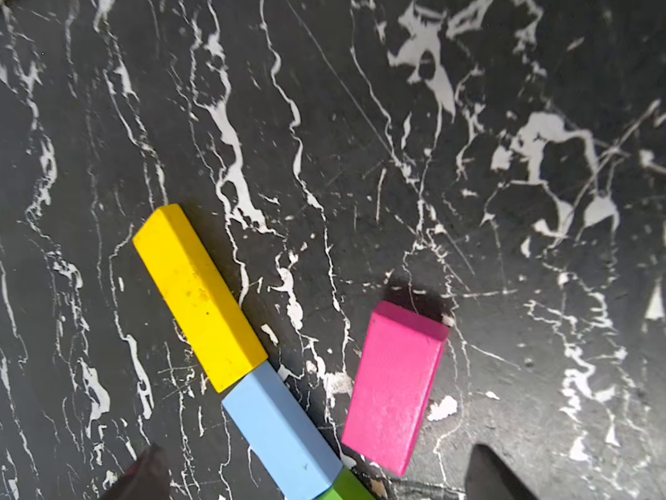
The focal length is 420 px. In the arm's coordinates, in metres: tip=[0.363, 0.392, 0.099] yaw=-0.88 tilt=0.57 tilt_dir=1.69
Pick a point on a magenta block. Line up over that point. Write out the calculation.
Magenta block: pixel (405, 338)
Spot straight below the gripper: (408, 347)
Offset right in the image ≈ -0.001 m
Offset up in the image ≈ 0.003 m
Image right, in the arm's axes = (cos(yaw), sin(yaw)) = (cos(-0.88), sin(-0.88)) = (0.637, -0.771)
Image up, in the arm's axes = (-sin(yaw), cos(yaw)) = (0.771, 0.637)
Move = offset right · image right + offset up · image up = -0.001 · (0.637, -0.771) + 0.003 · (0.771, 0.637) = (0.002, 0.003) m
New position = tip + move = (0.363, 0.392) + (0.002, 0.003) = (0.365, 0.395) m
Distance to move = √(0.002² + 0.003²) = 0.004 m
Already lined up (within 0.02 m)? 0.004 < 0.02, so yes
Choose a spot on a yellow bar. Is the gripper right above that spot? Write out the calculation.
Yellow bar: pixel (191, 283)
Spot straight below the gripper: (408, 347)
Offset right in the image ≈ -0.109 m
Offset up in the image ≈ 0.007 m
Image right, in the arm's axes = (cos(yaw), sin(yaw)) = (cos(-0.88), sin(-0.88)) = (0.637, -0.771)
Image up, in the arm's axes = (-sin(yaw), cos(yaw)) = (0.771, 0.637)
Move = offset right · image right + offset up · image up = -0.109 · (0.637, -0.771) + 0.007 · (0.771, 0.637) = (-0.064, 0.088) m
New position = tip + move = (0.363, 0.392) + (-0.064, 0.088) = (0.299, 0.480) m
Distance to move = √((-0.064)² + 0.088²) = 0.109 m
Lined up (within 0.02 m)? 0.109 ≥ 0.02, so no
